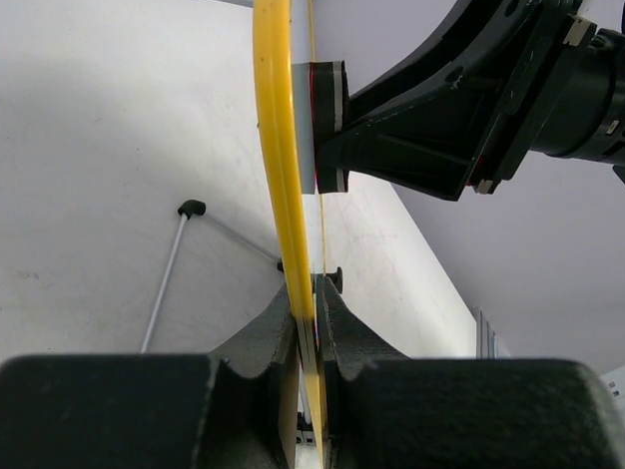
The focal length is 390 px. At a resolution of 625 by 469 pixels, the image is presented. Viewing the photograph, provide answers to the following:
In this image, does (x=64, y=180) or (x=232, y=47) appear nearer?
(x=64, y=180)

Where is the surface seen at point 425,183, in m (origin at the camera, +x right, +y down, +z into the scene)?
(0.062, -0.028, 0.216)

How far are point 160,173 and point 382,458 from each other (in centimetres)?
31.4

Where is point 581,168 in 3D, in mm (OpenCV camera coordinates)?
(468, -115, 675)

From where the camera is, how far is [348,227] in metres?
0.533

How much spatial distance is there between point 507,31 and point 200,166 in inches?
10.38

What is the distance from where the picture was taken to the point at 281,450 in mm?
66

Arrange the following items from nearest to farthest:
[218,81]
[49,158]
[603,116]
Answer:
[603,116] < [49,158] < [218,81]

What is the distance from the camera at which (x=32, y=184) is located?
0.752 feet

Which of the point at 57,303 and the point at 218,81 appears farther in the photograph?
the point at 218,81

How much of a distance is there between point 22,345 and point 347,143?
0.194m

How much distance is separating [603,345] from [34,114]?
97.5 cm

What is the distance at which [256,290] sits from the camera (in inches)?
13.27

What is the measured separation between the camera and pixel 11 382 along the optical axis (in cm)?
3.2

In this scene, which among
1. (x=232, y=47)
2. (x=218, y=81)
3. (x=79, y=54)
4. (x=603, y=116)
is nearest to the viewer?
(x=603, y=116)

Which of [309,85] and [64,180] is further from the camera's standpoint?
[64,180]

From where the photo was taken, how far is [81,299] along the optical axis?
8.73 inches

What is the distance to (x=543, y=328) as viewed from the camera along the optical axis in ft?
2.656

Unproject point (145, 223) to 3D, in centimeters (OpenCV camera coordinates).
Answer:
(-11.9, -0.8, 27.9)

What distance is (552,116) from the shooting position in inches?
7.60

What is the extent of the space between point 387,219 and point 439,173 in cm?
44.8

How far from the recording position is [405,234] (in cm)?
69.3

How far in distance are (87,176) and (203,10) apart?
12.75 inches
